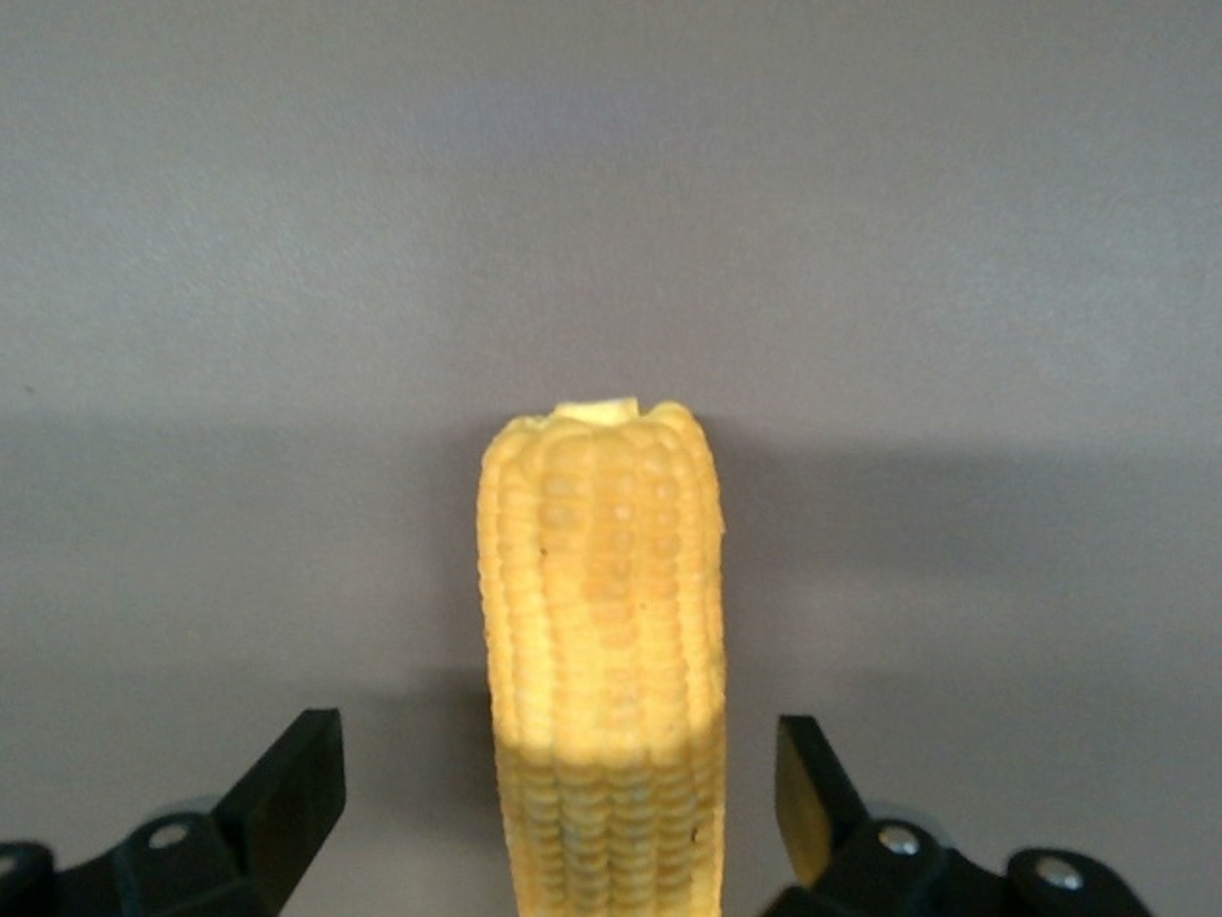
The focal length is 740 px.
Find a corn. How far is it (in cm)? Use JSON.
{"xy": [606, 631], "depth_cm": 13.4}
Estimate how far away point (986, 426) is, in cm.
17.6
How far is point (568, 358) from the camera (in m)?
0.17
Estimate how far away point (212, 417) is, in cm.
17.4
